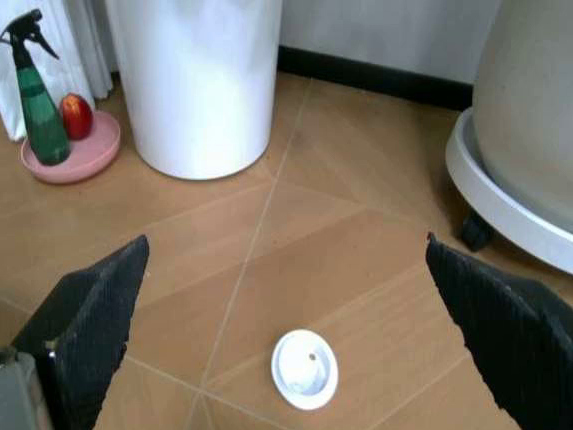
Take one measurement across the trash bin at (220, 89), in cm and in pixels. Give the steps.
Actual size: about 31.6 cm
Endpoints: (124, 89), (273, 89)
Apparent size = 273 - 124 = 149 px
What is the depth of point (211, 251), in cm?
61.1
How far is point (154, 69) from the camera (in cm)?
59.3
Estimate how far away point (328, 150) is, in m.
0.809
